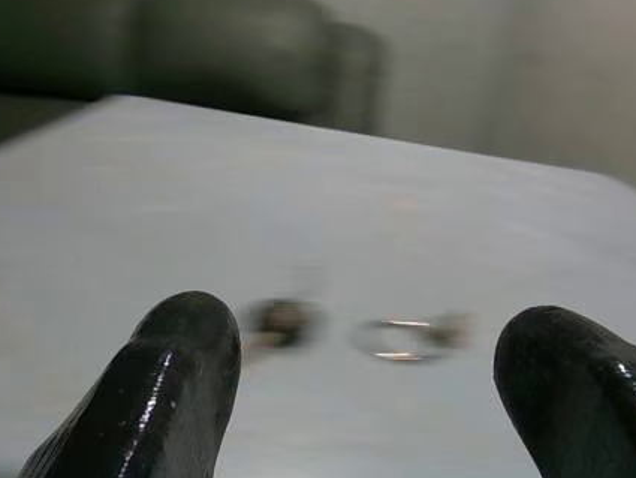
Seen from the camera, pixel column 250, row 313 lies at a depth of 34.6 cm.
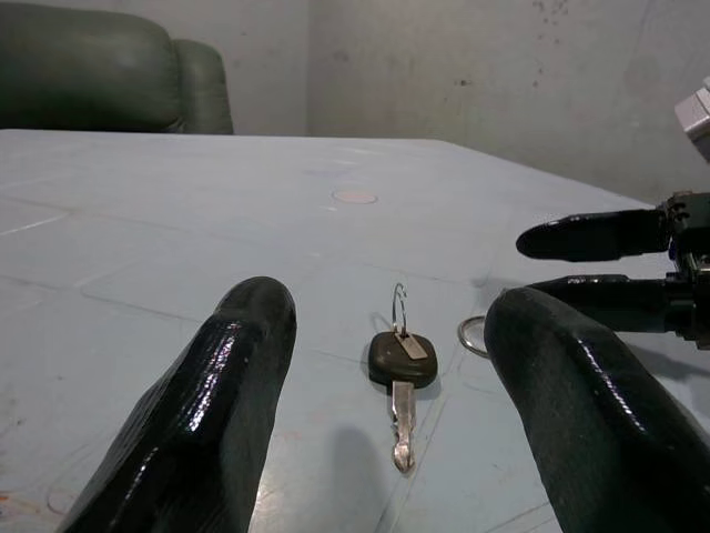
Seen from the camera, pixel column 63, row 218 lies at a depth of 37.6 cm.
